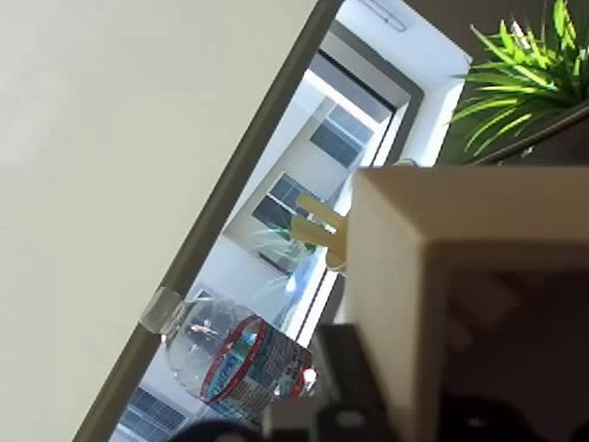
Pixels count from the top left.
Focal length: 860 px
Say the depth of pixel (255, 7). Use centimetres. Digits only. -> 168.1
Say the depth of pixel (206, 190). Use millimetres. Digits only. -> 1457
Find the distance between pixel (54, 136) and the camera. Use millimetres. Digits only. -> 1320
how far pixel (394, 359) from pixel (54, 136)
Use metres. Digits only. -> 1.261
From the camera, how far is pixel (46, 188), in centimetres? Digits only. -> 127.9
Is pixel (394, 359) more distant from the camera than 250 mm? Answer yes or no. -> no
